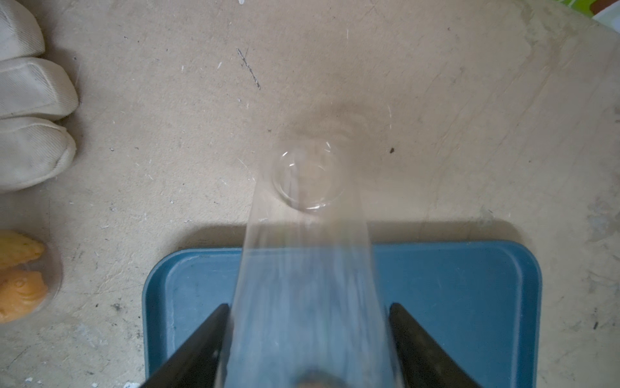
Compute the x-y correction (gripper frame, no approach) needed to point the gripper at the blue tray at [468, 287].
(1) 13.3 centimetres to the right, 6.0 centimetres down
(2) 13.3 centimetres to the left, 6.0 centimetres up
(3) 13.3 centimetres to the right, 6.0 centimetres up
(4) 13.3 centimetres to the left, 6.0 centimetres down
(1)
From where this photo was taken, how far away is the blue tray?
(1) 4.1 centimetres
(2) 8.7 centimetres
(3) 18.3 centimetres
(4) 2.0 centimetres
(3)
